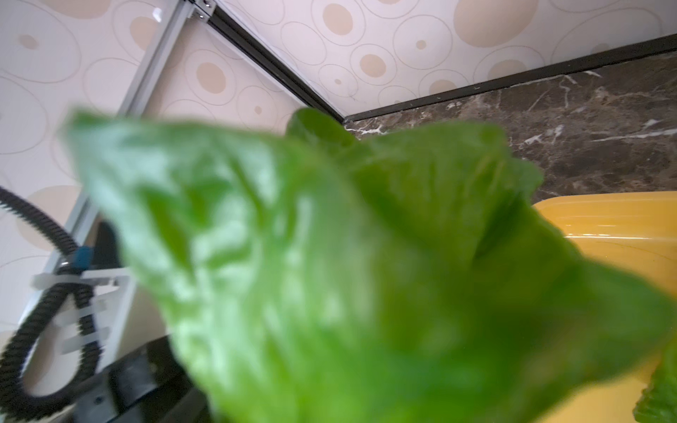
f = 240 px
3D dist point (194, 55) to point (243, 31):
11.6cm.
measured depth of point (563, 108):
32.9cm.
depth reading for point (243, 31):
51.9cm.
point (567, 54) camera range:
35.7cm.
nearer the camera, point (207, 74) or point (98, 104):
Point (98, 104).
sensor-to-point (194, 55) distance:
48.8cm.
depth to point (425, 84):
50.5cm.
